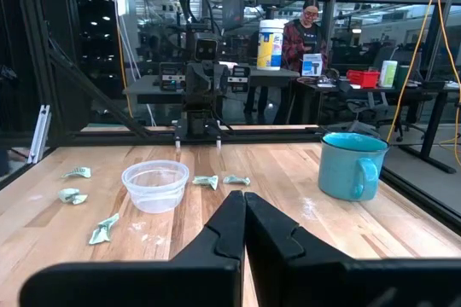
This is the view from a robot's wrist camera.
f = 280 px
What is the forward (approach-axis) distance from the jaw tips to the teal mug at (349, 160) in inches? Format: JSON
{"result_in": 12.6}
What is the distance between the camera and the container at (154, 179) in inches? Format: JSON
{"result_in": 19.8}
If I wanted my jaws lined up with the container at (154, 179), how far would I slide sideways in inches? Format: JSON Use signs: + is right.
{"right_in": -5.0}
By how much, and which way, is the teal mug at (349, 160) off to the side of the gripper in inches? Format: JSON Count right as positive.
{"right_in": 7.9}
